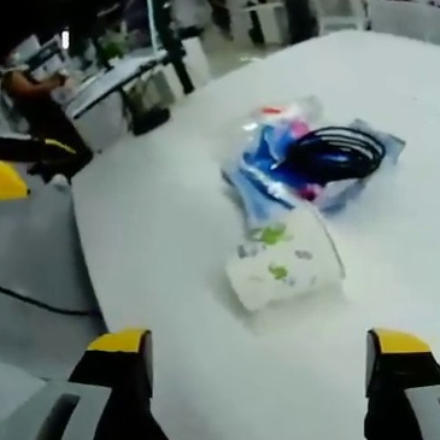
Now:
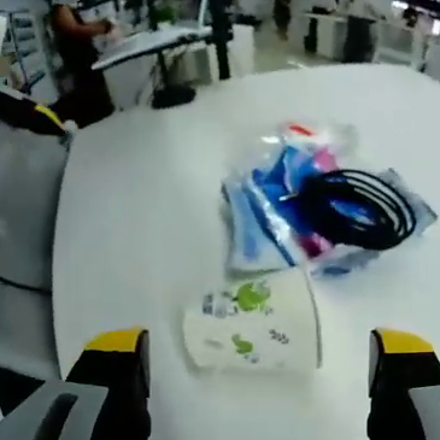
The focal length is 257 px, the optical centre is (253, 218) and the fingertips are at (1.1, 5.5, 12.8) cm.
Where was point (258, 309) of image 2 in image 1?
[281, 239]
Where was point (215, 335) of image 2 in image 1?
[255, 271]
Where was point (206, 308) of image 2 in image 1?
[241, 253]
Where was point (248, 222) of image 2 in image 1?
[252, 193]
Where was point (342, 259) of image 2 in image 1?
[336, 197]
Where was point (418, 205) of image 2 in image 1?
[387, 139]
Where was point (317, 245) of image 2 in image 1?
[312, 191]
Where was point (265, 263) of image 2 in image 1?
[275, 217]
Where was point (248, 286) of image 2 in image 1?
[268, 228]
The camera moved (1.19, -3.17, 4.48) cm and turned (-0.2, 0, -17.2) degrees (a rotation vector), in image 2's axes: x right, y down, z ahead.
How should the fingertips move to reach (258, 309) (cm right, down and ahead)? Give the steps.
In image 1: (281, 239)
Lens distortion: small
Corrected for the turn = (281, 239) rotated by (0.2, 0, 17.2) degrees = (274, 245)
Disparity in y = 245 - 309 = -64 px
Pixels from centre = 245 - 218 = 27 px
Depth = (focal length * move down - pixels from centre * move ahead) / disparity = (257 * (-3.17) - 27 * 4.48) / (-64) = (-814.69 - 120.96) / (-64) = -935.65 / (-64) = 14.6 cm
Right of the camera: about 0.3 cm
Down from the camera: about 5.4 cm
From the fingertips = (right, down, depth) - fingertips = (0.3, 5.4, 14.6) - (1.1, 5.5, 12.8) = (-0.8, -0.1, 1.8) cm
Between the fingers? no
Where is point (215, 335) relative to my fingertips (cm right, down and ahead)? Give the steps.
In image 1: (255, 271)
Lens distortion: too large to triangulate
Estimated depth: about 13.6 cm
Right of the camera: about -2.2 cm
Down from the camera: about 6.8 cm
From the fingertips = (right, down, depth) - fingertips = (-2.2, 6.8, 13.6) - (1.1, 5.5, 12.8) = (-3.3, 1.3, 0.8) cm
Between the fingers? maybe
